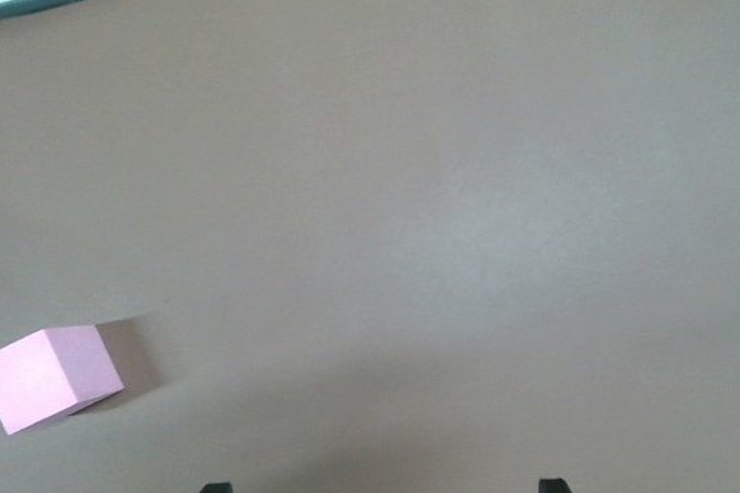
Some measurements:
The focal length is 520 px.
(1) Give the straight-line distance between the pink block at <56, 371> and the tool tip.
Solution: I estimate 13.5 inches.
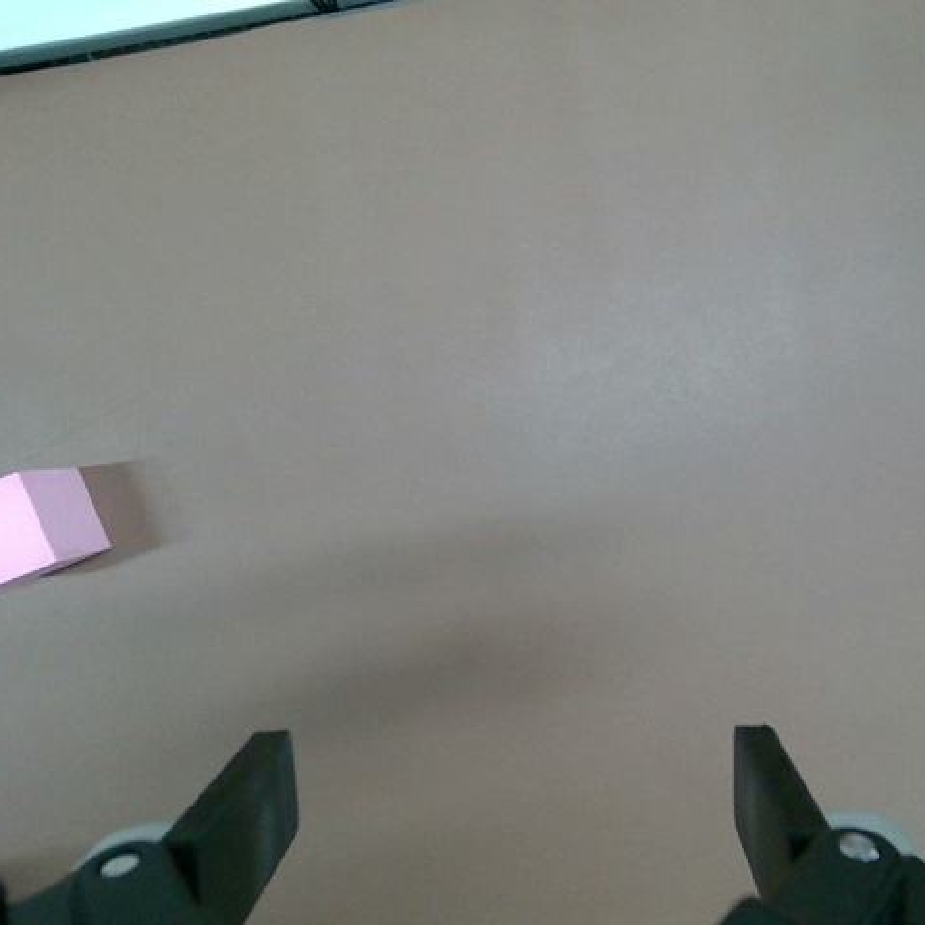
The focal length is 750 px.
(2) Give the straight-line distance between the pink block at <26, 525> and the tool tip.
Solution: I estimate 17.7 inches.
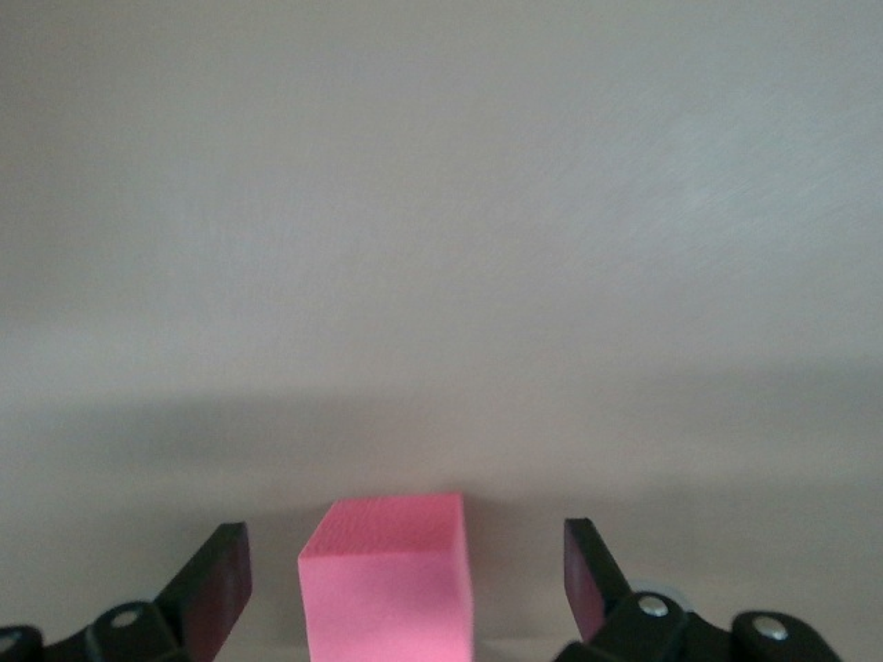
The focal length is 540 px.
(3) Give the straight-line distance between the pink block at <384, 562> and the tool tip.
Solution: I estimate 1.5 inches.
